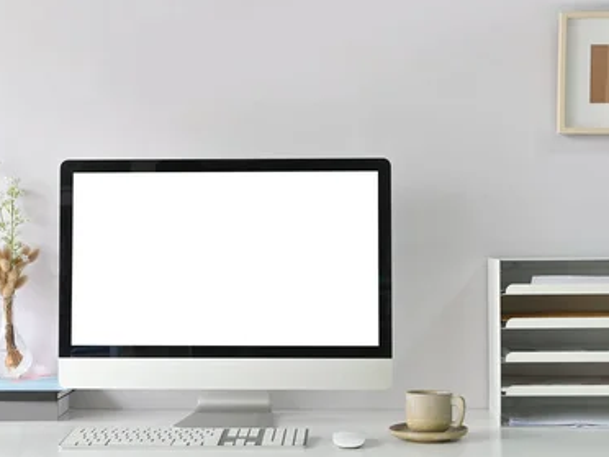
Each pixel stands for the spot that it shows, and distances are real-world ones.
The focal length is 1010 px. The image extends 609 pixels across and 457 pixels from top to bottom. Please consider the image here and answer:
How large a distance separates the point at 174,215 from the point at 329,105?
467mm

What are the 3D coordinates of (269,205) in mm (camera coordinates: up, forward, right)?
(47, 2058, -71)

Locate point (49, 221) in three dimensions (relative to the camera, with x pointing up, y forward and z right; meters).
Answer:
(0.01, 2.32, -0.58)

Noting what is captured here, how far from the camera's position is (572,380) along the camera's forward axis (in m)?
2.16

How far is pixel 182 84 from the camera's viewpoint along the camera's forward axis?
2302 mm

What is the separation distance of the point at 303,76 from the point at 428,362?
71 centimetres

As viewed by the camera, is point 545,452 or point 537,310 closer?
point 545,452

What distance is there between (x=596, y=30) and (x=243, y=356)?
1.07 metres

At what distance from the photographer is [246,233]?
2.06 meters

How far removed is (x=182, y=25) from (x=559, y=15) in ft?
2.78

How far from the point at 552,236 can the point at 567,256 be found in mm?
55

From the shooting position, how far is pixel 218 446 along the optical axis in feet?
6.00

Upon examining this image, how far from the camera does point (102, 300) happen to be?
2062 mm

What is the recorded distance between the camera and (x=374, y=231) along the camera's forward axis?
204 centimetres

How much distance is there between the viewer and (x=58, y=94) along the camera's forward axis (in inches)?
90.9

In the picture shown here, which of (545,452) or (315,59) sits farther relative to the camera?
(315,59)

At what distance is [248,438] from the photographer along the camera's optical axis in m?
1.87

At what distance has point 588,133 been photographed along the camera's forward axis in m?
2.26

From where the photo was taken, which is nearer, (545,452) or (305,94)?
(545,452)

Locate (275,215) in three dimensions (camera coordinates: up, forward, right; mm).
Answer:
(27, 2058, -58)

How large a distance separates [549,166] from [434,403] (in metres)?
0.68
